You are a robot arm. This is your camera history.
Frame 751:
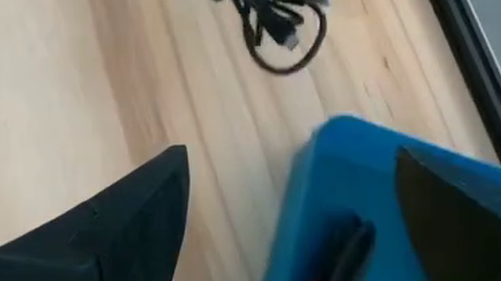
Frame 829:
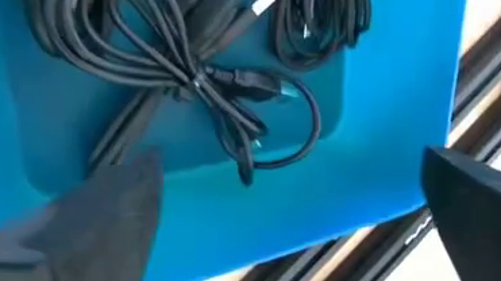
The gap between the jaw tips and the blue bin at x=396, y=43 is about 4.8 inches.
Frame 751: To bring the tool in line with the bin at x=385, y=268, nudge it right.
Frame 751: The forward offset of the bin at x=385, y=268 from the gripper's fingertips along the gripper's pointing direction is 6.0 inches.
